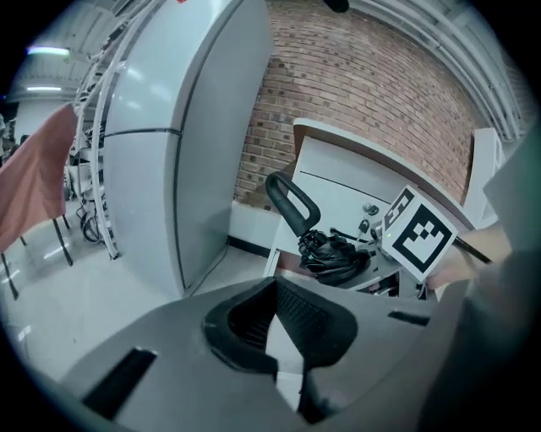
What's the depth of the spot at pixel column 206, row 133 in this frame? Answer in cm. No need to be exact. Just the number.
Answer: 38
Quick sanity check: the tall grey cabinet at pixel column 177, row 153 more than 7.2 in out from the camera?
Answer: Yes.
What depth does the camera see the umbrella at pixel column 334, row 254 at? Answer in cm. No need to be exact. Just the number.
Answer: 17
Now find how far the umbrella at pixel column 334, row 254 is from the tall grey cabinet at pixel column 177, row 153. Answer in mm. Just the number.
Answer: 438
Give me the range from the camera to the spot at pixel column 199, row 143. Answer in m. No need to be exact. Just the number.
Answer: 0.37
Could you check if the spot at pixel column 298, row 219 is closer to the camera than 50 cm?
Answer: Yes.
